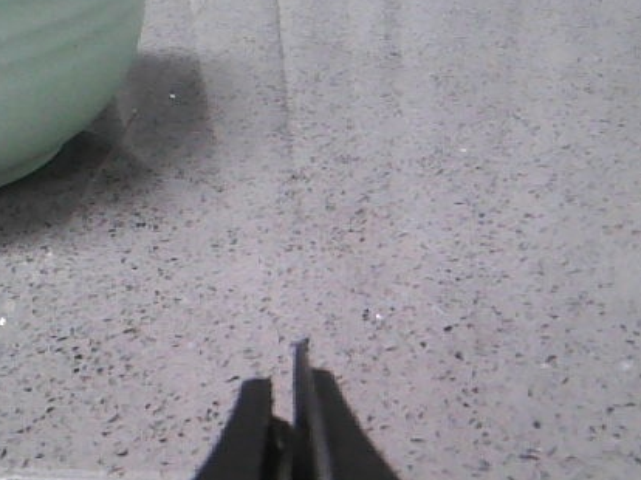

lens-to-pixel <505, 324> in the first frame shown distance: 219 millimeters
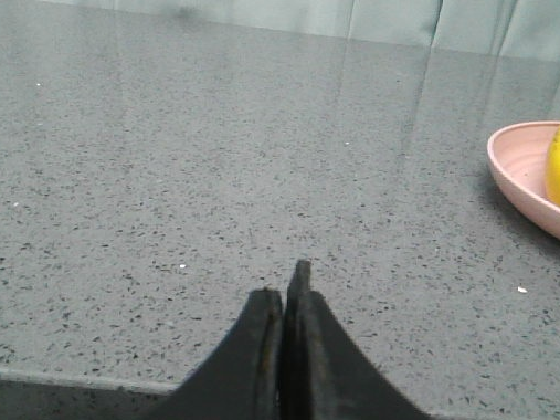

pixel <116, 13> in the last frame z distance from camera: 720 millimeters
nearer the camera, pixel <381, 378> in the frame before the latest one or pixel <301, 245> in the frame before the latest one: pixel <381, 378> in the frame before the latest one
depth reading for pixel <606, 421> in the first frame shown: 188 millimeters
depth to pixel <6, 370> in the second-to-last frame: 213 millimeters
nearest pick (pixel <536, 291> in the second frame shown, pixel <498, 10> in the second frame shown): pixel <536, 291> in the second frame shown
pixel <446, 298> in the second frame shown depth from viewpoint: 243 millimeters
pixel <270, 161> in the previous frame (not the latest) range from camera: 307 millimeters
